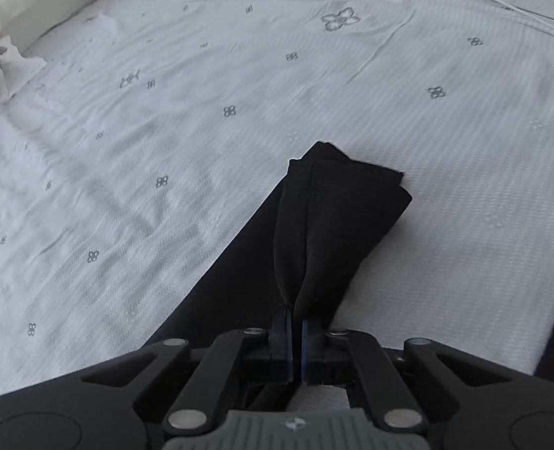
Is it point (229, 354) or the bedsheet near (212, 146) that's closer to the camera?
point (229, 354)
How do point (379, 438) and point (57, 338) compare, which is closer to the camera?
point (379, 438)
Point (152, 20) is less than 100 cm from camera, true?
yep
